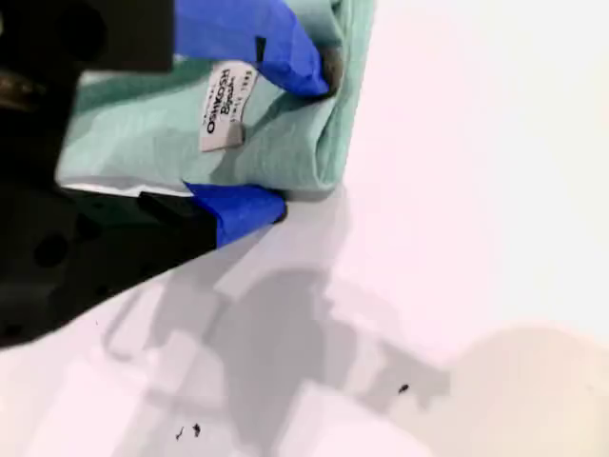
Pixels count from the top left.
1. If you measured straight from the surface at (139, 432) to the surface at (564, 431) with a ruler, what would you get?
0.118 metres.
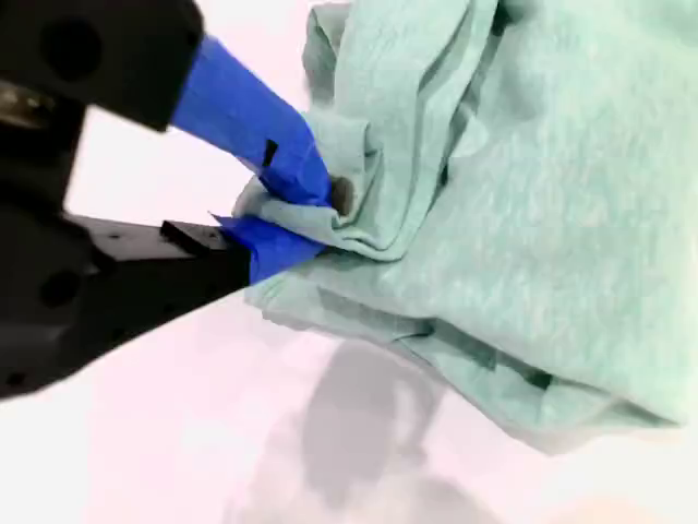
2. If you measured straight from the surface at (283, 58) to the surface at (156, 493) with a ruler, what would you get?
0.212 metres.
